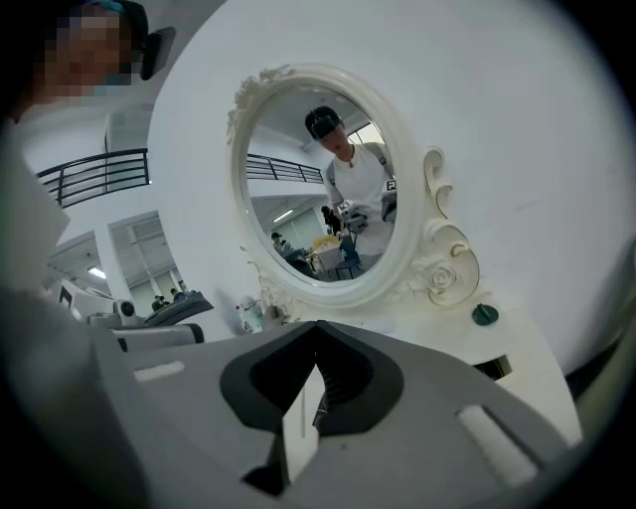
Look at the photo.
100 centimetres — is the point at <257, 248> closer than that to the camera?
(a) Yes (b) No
a
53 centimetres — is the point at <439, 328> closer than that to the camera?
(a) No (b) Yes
b
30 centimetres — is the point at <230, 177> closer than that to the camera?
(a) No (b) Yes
a
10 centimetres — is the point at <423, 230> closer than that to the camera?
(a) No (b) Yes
a
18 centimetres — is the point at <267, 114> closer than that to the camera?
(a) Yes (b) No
b
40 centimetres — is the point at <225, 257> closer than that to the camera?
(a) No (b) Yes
a
